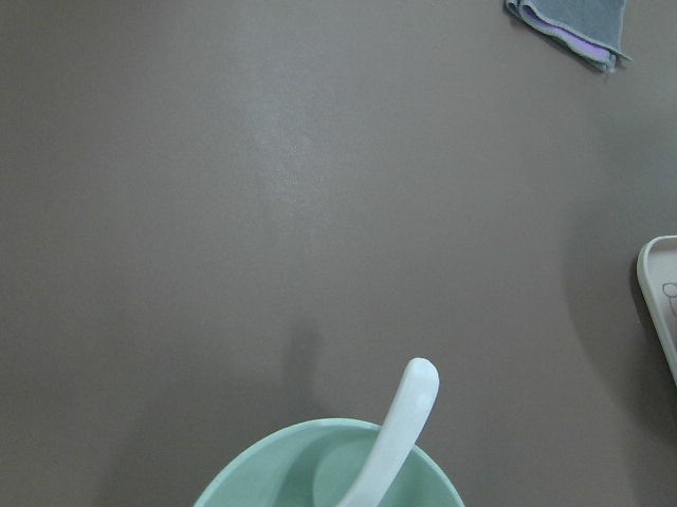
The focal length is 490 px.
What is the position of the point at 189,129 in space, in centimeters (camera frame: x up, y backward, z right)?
(7.7, -30.0, -9.1)

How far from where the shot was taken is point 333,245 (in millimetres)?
306

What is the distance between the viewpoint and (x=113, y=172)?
0.903 feet

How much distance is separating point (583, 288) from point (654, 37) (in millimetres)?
333

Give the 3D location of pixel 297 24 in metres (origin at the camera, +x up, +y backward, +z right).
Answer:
(0.168, -0.356, -0.030)

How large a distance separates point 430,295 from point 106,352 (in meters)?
0.190

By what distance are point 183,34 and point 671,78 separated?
0.475m

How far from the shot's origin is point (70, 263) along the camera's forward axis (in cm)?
25.2

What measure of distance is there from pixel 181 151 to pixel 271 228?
70 millimetres

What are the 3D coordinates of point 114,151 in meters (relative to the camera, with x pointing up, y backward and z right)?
(0.060, -0.279, -0.127)

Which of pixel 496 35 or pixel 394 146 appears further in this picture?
pixel 496 35

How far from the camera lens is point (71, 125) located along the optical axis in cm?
27.6

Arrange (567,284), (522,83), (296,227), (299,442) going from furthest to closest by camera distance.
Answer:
(522,83), (567,284), (296,227), (299,442)

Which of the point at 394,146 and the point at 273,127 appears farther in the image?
the point at 394,146

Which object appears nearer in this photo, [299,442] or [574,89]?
[299,442]

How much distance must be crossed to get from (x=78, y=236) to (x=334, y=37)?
0.748 feet

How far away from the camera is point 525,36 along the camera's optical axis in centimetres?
44.0

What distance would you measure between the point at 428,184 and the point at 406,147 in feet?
0.103

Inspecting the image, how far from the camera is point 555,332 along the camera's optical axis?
0.341m

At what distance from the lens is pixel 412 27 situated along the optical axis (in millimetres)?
395

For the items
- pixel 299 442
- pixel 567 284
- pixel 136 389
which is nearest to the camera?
pixel 299 442

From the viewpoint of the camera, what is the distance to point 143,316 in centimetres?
25.5

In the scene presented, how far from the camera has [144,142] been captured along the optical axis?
0.287 metres
